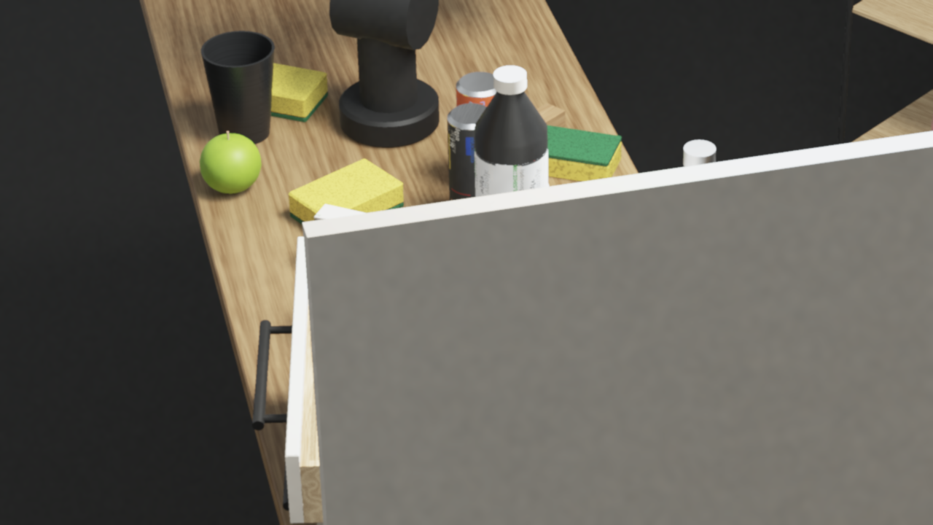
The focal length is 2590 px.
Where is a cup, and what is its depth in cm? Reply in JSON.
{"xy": [240, 82], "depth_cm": 297.4}
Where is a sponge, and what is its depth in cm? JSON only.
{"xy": [582, 154], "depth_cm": 294.5}
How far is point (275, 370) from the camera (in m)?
2.669
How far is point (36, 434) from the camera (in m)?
3.806
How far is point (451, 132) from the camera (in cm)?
282.0
